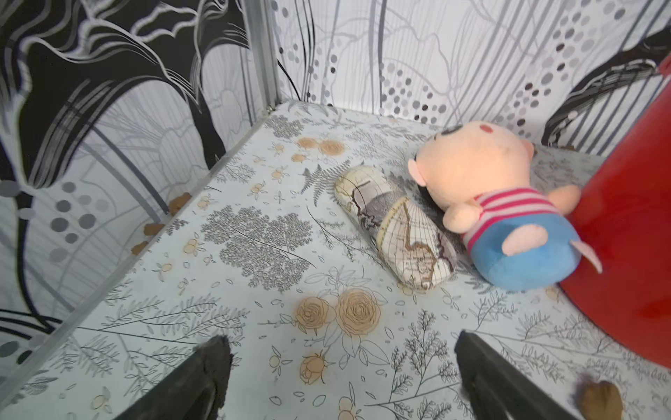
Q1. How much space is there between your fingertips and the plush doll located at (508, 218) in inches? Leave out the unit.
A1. 7.0

